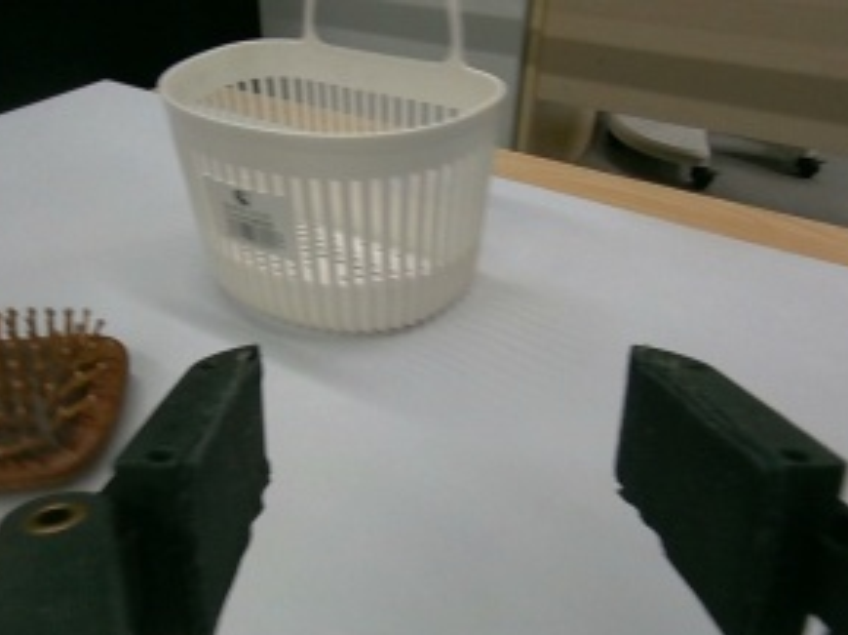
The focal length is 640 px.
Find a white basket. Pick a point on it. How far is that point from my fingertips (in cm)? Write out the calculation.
Where the fingertips would meet: pixel (436, 399), depth ≈ 11.2 cm
White basket: pixel (334, 138), depth ≈ 23.7 cm
Forward = object depth - fingertip depth = 23.7 - 11.2 = 12.5 cm
Right of the fingertips ≈ -2.8 cm
Down from the fingertips ≈ -8.8 cm
Distance = √(forward² + right² + down²) = √(12.5² + (-2.8)² + (-8.8)²) = 15.5 cm
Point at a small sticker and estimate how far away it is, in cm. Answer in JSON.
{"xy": [258, 215], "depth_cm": 26.8}
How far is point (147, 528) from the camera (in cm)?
7.2
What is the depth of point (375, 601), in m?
0.20
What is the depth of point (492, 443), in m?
0.25
